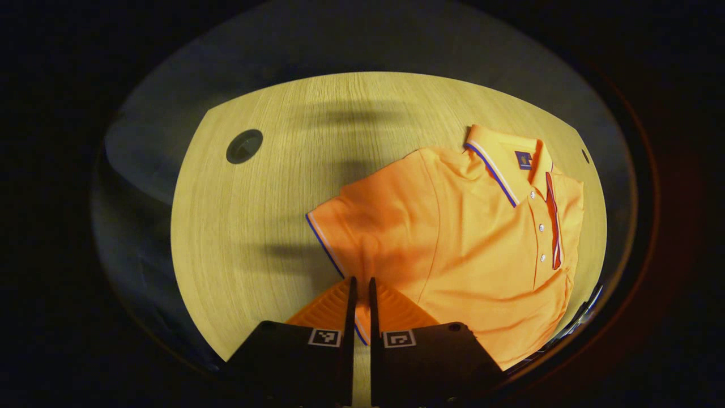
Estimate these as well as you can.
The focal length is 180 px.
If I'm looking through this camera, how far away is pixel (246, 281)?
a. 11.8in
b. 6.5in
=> b.
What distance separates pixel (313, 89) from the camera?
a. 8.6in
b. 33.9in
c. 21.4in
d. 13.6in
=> a.
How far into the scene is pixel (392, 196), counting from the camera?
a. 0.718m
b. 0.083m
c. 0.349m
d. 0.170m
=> d.
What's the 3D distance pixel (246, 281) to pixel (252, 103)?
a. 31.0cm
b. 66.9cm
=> a.
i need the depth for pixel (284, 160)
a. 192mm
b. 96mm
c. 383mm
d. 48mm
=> a.
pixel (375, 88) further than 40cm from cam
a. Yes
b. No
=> b.
